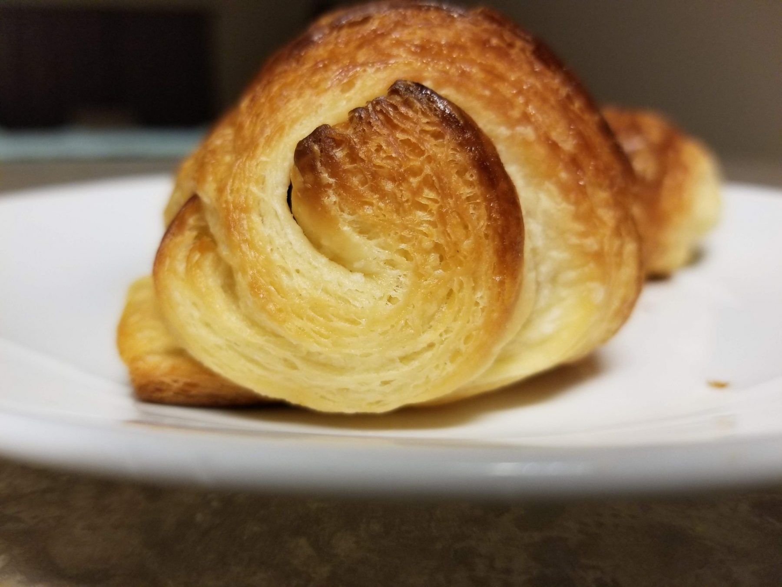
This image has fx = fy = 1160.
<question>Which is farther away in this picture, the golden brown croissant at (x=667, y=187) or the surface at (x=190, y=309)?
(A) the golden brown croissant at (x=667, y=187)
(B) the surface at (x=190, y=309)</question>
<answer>A</answer>
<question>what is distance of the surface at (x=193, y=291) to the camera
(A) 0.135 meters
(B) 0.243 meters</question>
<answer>B</answer>
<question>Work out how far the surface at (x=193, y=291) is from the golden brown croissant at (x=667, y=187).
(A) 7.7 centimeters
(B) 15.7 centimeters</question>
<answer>B</answer>
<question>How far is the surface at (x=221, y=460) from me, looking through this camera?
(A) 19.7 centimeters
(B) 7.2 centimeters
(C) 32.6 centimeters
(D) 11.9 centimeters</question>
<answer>A</answer>
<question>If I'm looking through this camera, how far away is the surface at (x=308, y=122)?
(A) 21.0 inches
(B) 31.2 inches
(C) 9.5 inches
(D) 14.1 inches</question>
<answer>C</answer>
